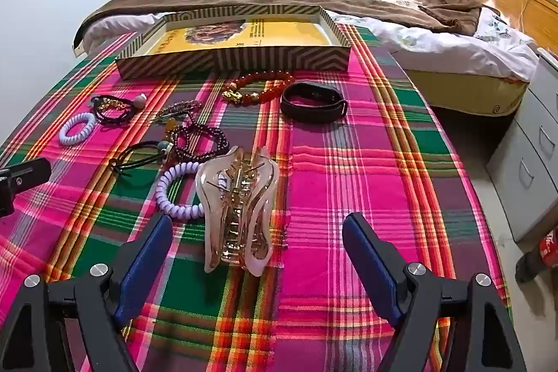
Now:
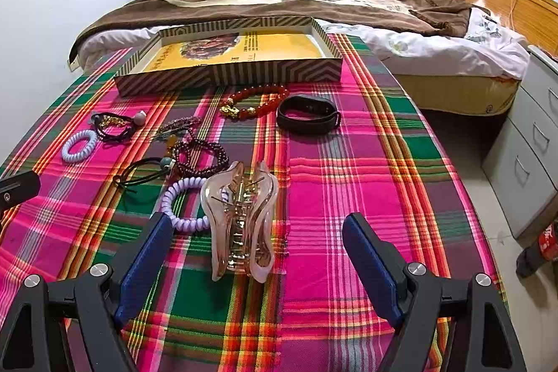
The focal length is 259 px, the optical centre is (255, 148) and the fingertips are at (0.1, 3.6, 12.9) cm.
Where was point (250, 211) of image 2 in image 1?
[248, 198]
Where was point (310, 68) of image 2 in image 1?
[317, 55]
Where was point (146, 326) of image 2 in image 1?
[134, 317]
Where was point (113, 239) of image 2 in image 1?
[105, 225]
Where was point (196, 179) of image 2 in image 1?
[194, 164]
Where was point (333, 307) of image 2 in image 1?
[332, 305]
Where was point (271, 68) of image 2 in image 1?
[276, 54]
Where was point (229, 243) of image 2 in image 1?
[224, 233]
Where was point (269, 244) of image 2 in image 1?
[267, 235]
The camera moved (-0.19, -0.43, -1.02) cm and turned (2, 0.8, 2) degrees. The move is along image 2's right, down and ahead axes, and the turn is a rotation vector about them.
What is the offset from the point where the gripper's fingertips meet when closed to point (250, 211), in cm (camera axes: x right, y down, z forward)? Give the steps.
Match in image 1: (248, 198)
Lens distortion: small
Without the rotation = (248, 198) rotated by (-2, -0.8, -2) degrees = (246, 208)
Disparity in x = 246 - 250 = -4 px, too small to triangulate
Depth by eye ≈ 14.3 cm
Right of the camera = (x - centre x) * depth / focal length = (250 - 255) * 14.3 / 259 = -0.3 cm
Down from the camera = (y - centre y) * depth / focal length = (211 - 148) * 14.3 / 259 = 3.5 cm
From the fingertips = (right, down, depth) - fingertips = (-0.3, 3.5, 14.3) - (0.1, 3.6, 12.9) = (-0.4, -0.1, 1.4) cm
Would the fingertips close on that exact spot? maybe
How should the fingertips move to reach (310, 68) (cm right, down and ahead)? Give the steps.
Match in image 1: (317, 55)
Lens distortion: small
Without the rotation = (317, 55) rotated by (-2, -0.8, -2) degrees = (309, 63)
Disparity in y = 63 - 68 = -5 px, too small to triangulate
Depth by eye ≈ 31.9 cm
Right of the camera ≈ 7.2 cm
Down from the camera ≈ -10.4 cm
From the fingertips = (right, down, depth) - fingertips = (7.2, -10.4, 31.9) - (0.1, 3.6, 12.9) = (7.1, -14.0, 19.0) cm
Would the fingertips close on that exact spot? no
